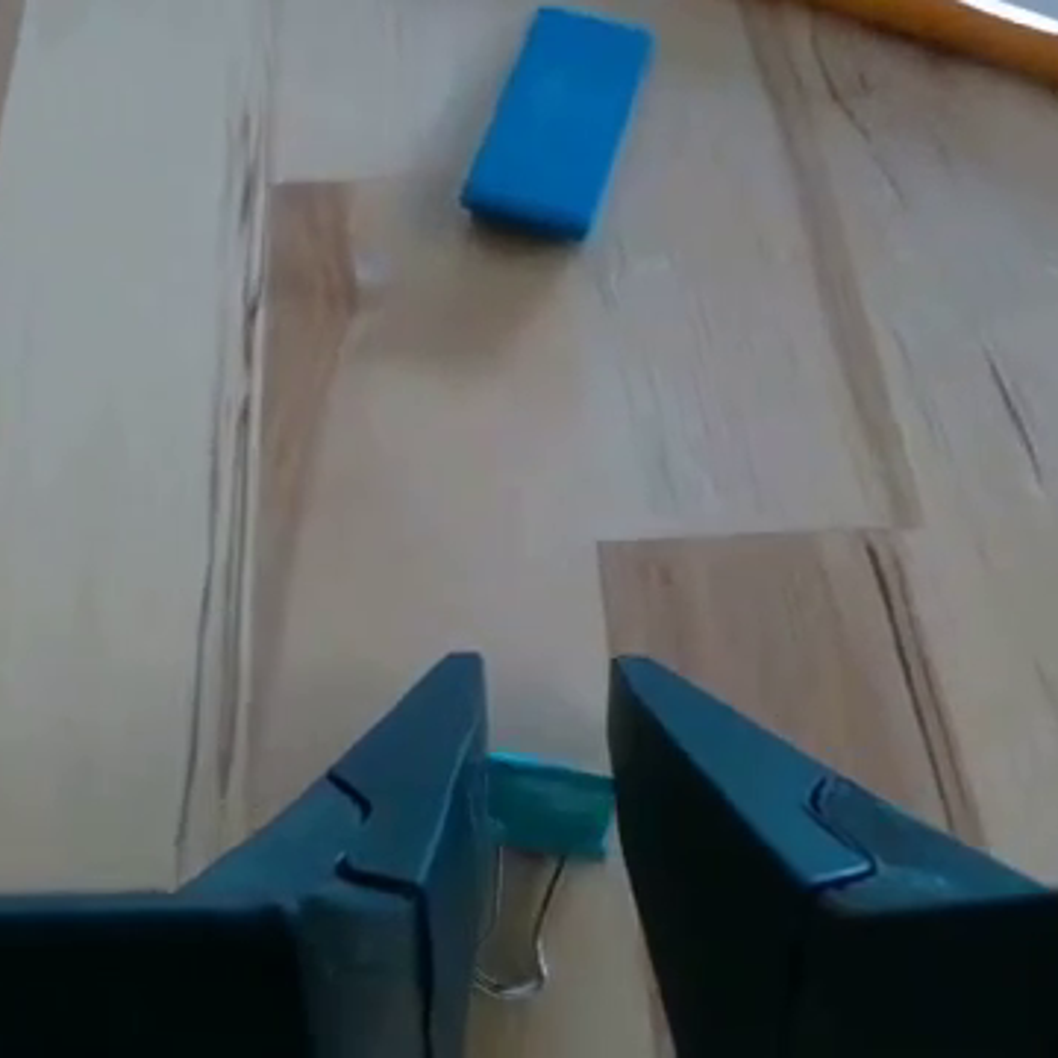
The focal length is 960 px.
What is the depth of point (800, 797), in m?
0.07
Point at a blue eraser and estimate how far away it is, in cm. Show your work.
Position in the image: (562, 107)
Edge pixels: (501, 99), (619, 146)
Size in pixels = √((619 - 501)² + (146 - 99)²) = 127 px
Real size ≈ 1.9 cm
Distance = focal length · real size / size in pixels = 960 · 1.9 / 127 = 14.4 cm
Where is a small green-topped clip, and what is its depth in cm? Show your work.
Position in the image: (551, 797)
Edge pixels: (539, 988), (552, 762)
Size in pixels = √((552 - 539)² + (988 - 762)²) = 226 px
Real size ≈ 2.3 cm
Distance = focal length · real size / size in pixels = 960 · 2.3 / 226 = 9.8 cm
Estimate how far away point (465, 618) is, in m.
0.11
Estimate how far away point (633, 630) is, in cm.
11.3
